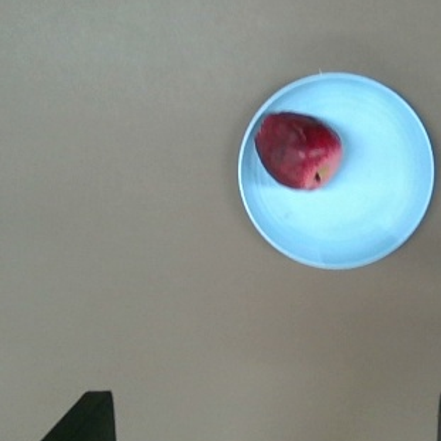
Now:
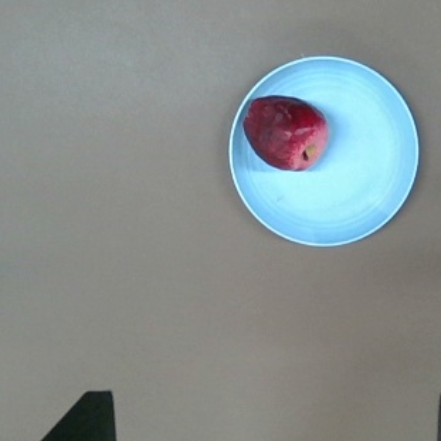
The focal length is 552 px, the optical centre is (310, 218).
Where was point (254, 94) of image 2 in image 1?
[268, 108]
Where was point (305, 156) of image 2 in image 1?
[317, 178]
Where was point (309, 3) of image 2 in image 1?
[330, 16]
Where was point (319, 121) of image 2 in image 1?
[334, 143]
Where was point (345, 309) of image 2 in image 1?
[347, 330]
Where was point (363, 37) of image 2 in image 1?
[384, 55]
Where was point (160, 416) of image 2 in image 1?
[154, 424]
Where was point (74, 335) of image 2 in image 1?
[69, 339]
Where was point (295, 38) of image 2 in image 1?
[313, 52]
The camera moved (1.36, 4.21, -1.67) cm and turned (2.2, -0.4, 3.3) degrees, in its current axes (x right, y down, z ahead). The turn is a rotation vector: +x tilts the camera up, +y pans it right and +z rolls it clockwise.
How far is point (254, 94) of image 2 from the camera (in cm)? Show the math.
Match in image 1: (268, 108)
Lens distortion: small
With the camera's turn undone = (268, 108) rotated by (-2.2, 0.4, -3.3) degrees = (267, 132)
Disparity in y = 132 - 94 = 38 px
Pixels from centre = 132 - 218 = -86 px
Depth = (focal length * move down - pixels from centre * move ahead) / disparity = (552 * 4.21 - (-86) * (-1.67)) / 38 = (2323.92 - 143.62) / 38 = 2180.3 / 38 = 57.4 cm
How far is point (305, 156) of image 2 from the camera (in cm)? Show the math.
Match in image 1: (317, 178)
Lens distortion: small
With the camera's turn undone = (317, 178) rotated by (-2.2, 0.4, -3.3) degrees = (319, 199)
Disparity in y = 199 - 156 = 43 px
Pixels from centre = 199 - 218 = -19 px
Depth = (focal length * move down - pixels from centre * move ahead) / disparity = (552 * 4.21 - (-19) * (-1.67)) / 43 = (2323.92 - 31.73) / 43 = 2292.19 / 43 = 53.3 cm
